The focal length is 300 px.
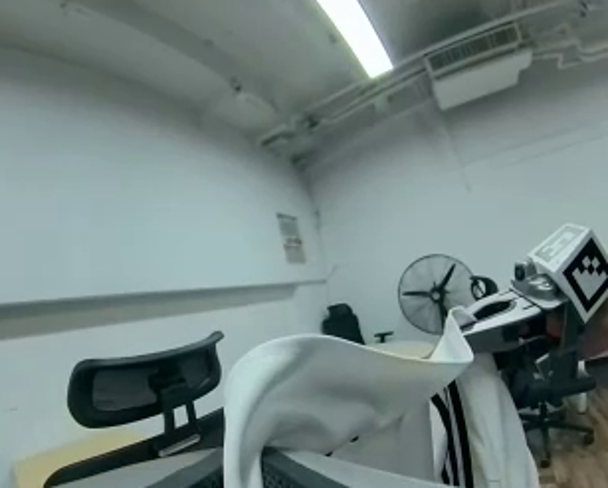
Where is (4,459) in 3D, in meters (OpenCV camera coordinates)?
(-1.326, 0.935, 0.710)

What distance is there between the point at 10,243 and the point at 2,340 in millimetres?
470

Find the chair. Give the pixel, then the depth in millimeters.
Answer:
(143, 393), 458 millimeters

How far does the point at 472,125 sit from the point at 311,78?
1763 mm

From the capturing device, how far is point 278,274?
284.0 centimetres

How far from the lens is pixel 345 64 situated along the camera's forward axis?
281.3 cm

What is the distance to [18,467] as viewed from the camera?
2.379 ft

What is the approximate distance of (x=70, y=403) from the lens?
0.398m

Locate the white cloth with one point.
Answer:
(278, 439)

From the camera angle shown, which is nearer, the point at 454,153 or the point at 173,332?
the point at 173,332

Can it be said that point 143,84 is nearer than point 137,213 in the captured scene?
No

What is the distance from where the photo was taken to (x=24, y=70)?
1.248 metres

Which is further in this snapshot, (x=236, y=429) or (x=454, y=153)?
(x=454, y=153)

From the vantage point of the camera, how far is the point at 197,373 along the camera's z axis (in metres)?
0.583

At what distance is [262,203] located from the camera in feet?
9.713

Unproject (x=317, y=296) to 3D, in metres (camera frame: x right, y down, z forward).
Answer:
(0.170, 0.611, 3.504)

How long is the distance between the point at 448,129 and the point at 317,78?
1.510m

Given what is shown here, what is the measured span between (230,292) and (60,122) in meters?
1.702

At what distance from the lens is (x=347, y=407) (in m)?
0.125
